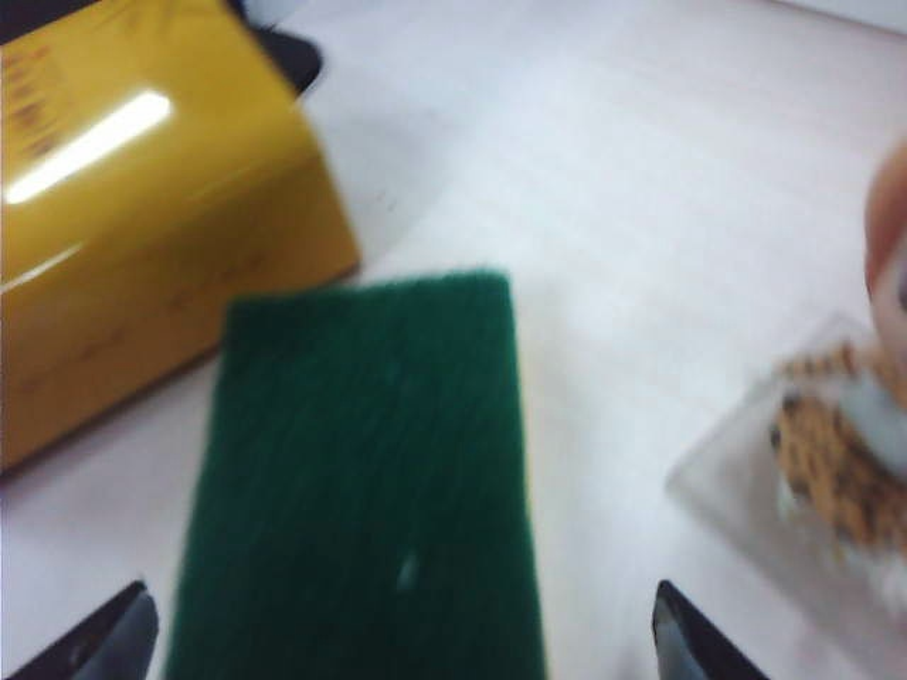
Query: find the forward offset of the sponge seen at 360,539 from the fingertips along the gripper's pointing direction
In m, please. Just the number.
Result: 0.020
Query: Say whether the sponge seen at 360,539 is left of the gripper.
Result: yep
